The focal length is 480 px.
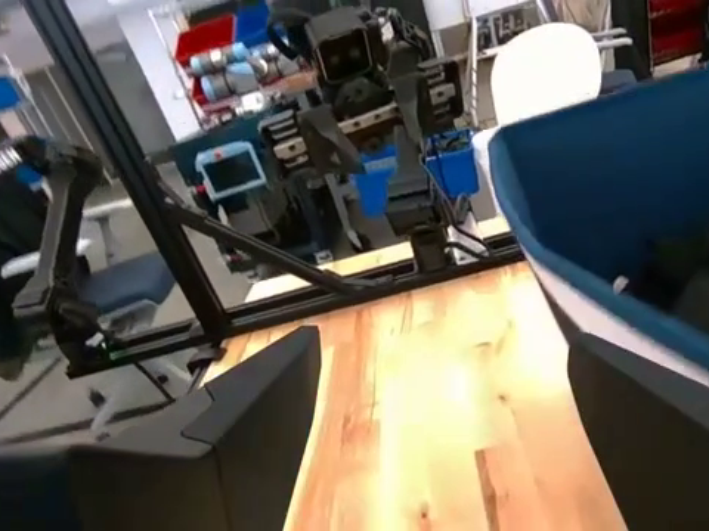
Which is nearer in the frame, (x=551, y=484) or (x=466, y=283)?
(x=551, y=484)

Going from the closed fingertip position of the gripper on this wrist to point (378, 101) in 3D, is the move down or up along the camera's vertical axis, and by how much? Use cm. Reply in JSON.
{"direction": "up", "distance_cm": 16.4}

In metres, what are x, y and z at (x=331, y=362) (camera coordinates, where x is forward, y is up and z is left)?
(0.638, -0.128, 0.028)

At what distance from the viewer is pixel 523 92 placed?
5.366ft

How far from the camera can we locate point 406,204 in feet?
2.17

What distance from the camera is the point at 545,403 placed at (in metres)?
0.45

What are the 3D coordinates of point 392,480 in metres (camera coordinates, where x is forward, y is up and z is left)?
(0.437, -0.198, -0.035)

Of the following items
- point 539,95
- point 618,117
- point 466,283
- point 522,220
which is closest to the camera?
point 522,220

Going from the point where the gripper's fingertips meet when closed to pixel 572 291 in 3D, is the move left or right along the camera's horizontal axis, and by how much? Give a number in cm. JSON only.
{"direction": "right", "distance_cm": 6.5}

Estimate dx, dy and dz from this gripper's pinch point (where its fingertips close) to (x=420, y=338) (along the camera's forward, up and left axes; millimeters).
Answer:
(508, -76, -65)

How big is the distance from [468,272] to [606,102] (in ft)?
1.25

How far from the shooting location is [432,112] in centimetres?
42.3

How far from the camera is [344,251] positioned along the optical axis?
9.141 ft

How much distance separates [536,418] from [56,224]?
813 millimetres

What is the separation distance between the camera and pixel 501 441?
1.411 feet

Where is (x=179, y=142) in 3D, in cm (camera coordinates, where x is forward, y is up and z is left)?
(263.3, 65.1, 91.5)

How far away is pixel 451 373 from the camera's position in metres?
0.54

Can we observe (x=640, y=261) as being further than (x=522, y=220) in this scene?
Yes

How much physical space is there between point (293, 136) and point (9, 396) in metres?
2.91

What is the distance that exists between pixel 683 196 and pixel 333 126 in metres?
0.31

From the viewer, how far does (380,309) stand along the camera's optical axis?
28.14 inches

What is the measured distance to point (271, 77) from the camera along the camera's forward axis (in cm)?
271.2

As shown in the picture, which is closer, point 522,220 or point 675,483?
point 675,483

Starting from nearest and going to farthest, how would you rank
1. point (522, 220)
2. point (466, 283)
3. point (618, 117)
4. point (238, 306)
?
point (522, 220)
point (618, 117)
point (466, 283)
point (238, 306)

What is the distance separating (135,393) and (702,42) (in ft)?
15.03

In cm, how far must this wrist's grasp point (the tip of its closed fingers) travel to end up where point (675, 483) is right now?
5.0

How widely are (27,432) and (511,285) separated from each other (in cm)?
240.4
